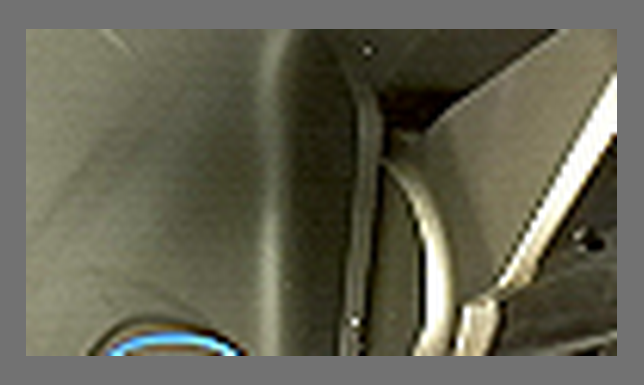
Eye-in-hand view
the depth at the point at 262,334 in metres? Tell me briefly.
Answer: 0.279 metres from the camera.
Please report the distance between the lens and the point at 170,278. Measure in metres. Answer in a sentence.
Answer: The point at 170,278 sits about 0.259 metres away.
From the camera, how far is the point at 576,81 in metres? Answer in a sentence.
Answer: The point at 576,81 sits about 0.172 metres away.
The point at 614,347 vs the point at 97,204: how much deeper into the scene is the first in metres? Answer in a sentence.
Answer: I'd say 0.157 metres.
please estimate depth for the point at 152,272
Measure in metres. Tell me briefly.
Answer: Somewhere near 0.256 metres.
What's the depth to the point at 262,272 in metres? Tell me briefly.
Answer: Depth: 0.274 metres.
